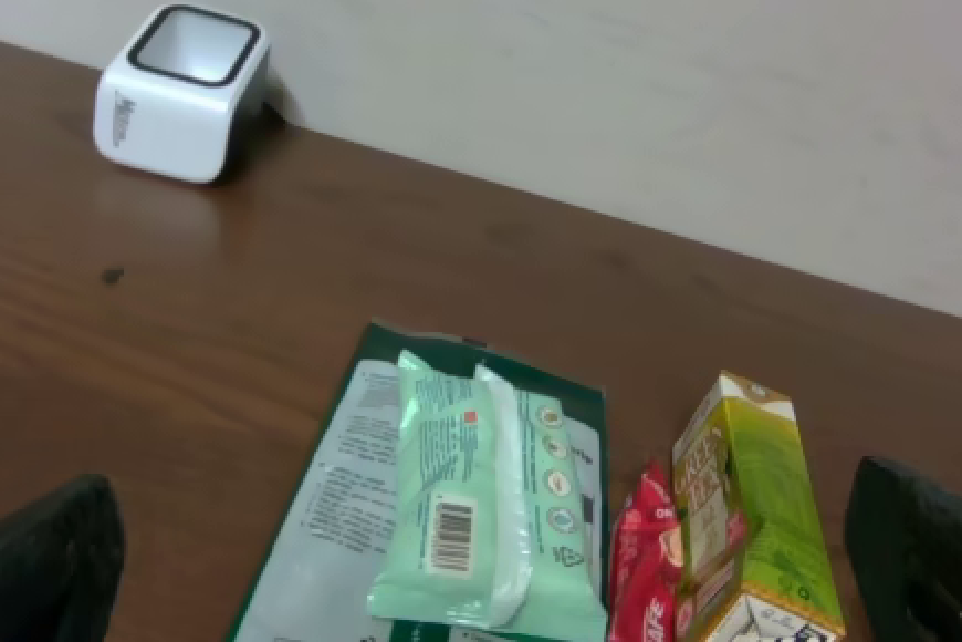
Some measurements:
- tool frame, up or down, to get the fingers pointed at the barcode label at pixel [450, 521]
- You'd move down.
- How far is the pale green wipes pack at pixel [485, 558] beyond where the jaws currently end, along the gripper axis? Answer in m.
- Around 0.12 m forward.
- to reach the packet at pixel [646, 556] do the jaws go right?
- yes
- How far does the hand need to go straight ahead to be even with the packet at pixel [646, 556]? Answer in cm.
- I'd say 15 cm.
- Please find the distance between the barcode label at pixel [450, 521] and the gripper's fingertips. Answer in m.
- 0.18 m away.
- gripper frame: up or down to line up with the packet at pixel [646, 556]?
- Go down.
